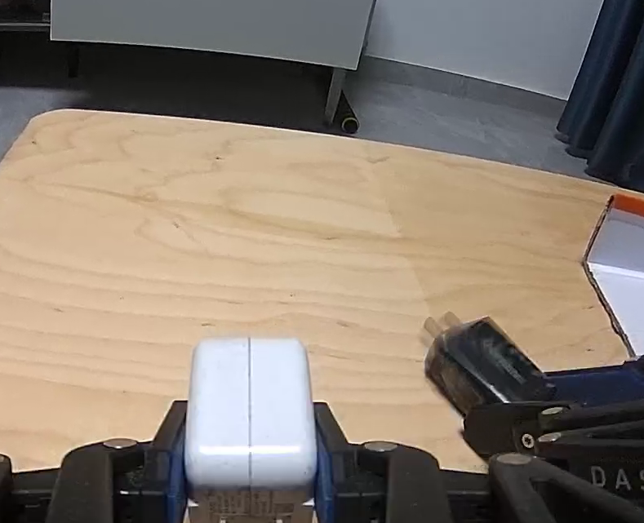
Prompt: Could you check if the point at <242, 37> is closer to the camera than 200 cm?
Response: Yes

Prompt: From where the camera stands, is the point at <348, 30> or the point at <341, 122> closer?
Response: The point at <348, 30>

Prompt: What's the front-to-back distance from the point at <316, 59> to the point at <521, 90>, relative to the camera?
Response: 59.7 cm

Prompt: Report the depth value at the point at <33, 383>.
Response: 19.6 cm

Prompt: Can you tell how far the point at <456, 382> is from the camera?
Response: 22.9 cm

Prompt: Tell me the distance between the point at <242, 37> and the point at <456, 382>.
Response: 95.1 cm

